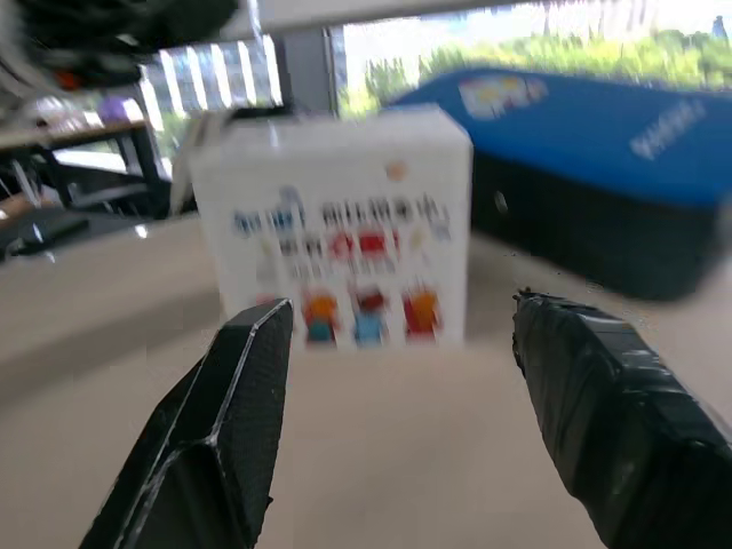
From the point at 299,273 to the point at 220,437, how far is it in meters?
0.222

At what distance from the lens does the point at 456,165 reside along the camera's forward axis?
0.257 metres

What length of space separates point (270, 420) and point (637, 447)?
58 mm

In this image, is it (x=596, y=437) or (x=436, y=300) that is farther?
(x=436, y=300)

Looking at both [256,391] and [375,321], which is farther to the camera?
[375,321]

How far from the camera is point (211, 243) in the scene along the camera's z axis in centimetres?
27.7

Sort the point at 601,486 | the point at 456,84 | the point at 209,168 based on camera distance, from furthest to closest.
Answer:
1. the point at 456,84
2. the point at 209,168
3. the point at 601,486

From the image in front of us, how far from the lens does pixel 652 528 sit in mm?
61

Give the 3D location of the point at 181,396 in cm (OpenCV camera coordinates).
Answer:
(-2.6, 1.8, 6.7)

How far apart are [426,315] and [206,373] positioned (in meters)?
0.230

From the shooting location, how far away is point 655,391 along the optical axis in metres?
0.062

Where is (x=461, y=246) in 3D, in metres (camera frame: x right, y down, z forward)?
(0.063, -0.017, 0.272)

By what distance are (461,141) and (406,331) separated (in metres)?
0.122

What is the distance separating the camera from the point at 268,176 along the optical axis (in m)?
0.262

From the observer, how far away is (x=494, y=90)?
44.6 centimetres

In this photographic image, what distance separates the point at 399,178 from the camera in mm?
261

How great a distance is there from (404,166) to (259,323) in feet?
0.644

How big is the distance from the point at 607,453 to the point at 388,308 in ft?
0.730

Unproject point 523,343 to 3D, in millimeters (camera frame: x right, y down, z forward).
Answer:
(36, 15, 99)

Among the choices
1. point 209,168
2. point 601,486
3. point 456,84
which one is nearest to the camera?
point 601,486

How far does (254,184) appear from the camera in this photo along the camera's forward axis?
0.264m

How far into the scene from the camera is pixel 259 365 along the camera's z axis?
7.7 centimetres
